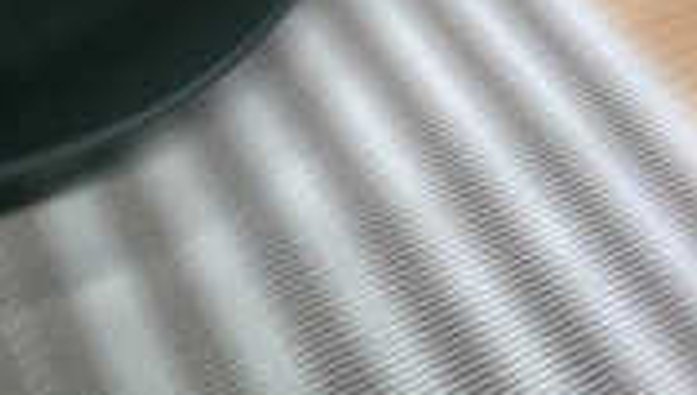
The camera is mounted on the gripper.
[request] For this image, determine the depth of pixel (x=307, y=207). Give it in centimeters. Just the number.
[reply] 17
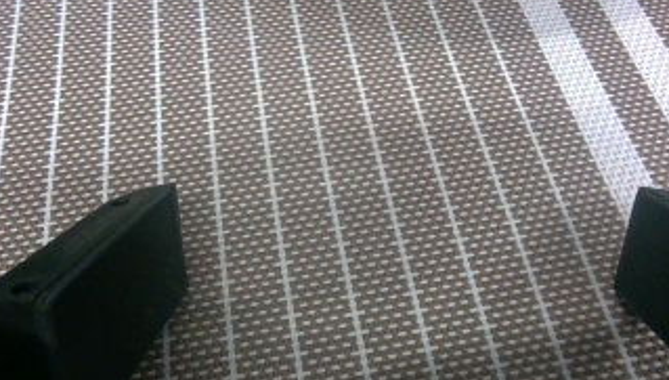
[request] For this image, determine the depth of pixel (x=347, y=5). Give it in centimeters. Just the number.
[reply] 13
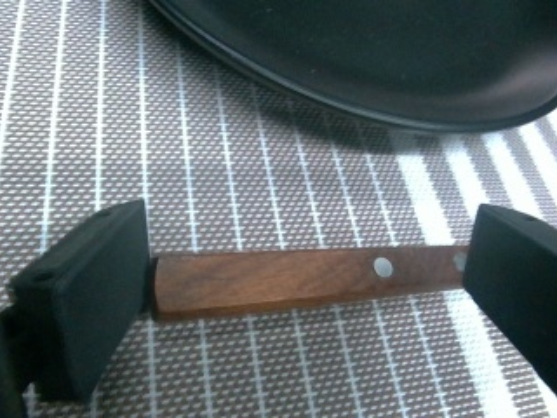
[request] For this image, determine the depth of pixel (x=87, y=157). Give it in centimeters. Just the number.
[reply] 11
